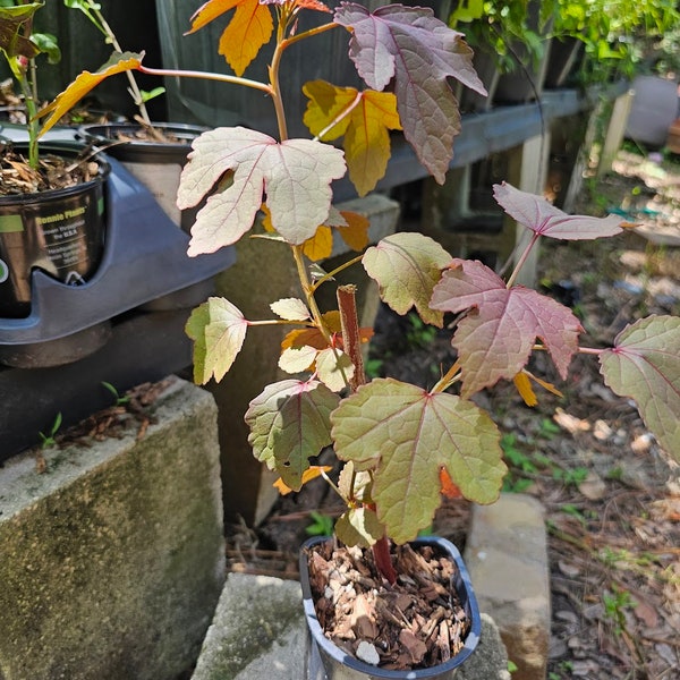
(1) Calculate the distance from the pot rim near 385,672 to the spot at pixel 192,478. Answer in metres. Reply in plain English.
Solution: The Euclidean distance from the pot rim near 385,672 to the spot at pixel 192,478 measures 0.300 metres.
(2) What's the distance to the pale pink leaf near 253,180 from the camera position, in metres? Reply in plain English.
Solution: Along the camera's viewing axis, the pale pink leaf near 253,180 is 0.504 metres out.
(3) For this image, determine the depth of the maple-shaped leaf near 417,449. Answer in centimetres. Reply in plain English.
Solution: In camera coordinates, the maple-shaped leaf near 417,449 has a depth of 50.4 centimetres.
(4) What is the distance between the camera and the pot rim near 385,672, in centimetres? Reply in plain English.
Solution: From the lens, the pot rim near 385,672 is about 57.0 centimetres away.
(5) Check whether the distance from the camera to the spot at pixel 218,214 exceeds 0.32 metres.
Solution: yes
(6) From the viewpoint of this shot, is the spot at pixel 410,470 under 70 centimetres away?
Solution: yes
